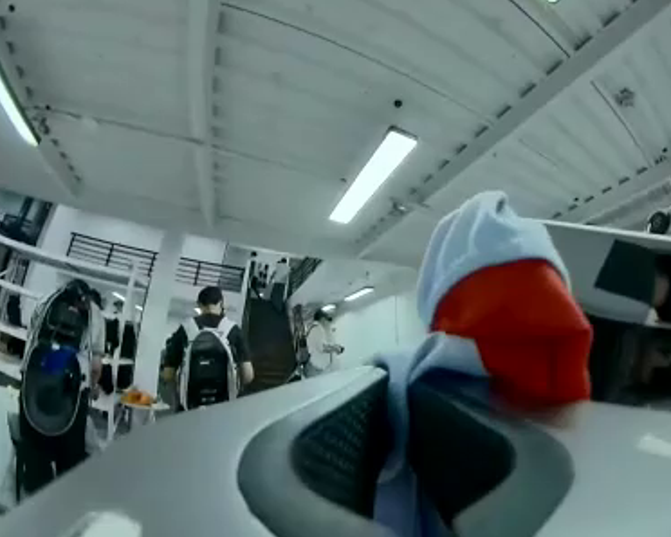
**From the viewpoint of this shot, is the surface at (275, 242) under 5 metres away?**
Yes.

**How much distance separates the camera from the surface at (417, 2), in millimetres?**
Around 968 millimetres.

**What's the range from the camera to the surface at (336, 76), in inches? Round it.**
The camera is 59 inches from the surface at (336, 76).

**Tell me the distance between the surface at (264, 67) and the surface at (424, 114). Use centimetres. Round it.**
About 116 centimetres, straight-line.

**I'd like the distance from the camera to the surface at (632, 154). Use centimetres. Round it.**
Looks like 153 centimetres.

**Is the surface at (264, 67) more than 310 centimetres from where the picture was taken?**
No.

